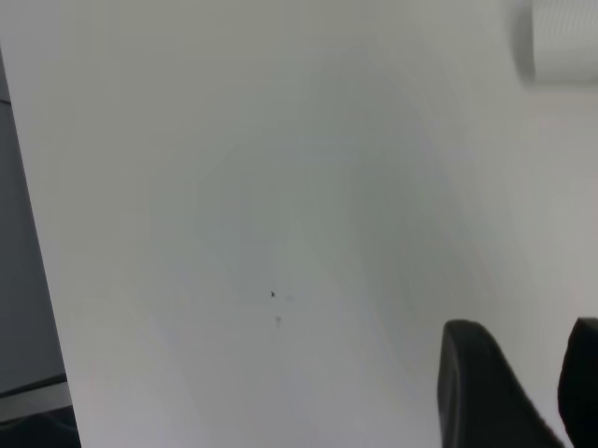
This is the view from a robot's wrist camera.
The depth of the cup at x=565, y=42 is 391 mm.
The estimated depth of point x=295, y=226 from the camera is 469 mm.
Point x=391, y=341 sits 443 mm from the camera.
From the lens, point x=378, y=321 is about 446 mm away.
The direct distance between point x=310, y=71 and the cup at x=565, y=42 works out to 189 mm.
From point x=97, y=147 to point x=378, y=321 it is 299 mm.
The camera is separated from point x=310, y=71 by 470 mm.
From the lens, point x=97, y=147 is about 527 mm away.
